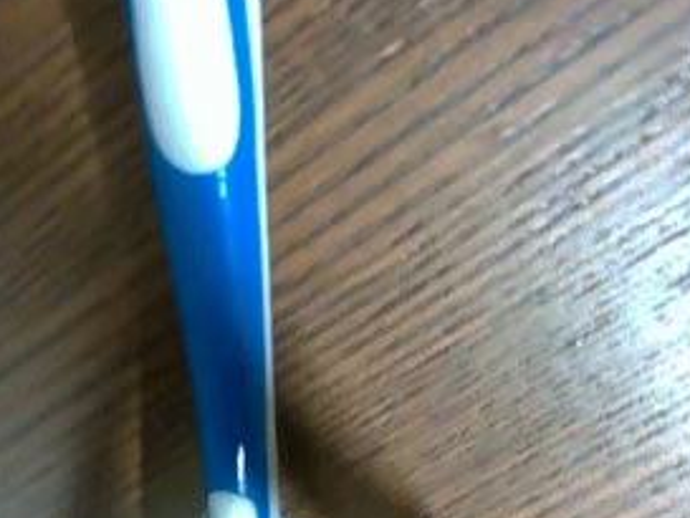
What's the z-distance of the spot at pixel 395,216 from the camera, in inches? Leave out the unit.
3.1
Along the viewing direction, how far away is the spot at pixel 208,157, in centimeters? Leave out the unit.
6.7
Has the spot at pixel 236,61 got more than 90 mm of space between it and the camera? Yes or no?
No.
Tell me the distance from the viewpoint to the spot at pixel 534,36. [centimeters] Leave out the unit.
7.5
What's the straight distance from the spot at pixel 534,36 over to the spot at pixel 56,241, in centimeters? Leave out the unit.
4.7
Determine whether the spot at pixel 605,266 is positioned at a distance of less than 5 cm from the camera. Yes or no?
No.
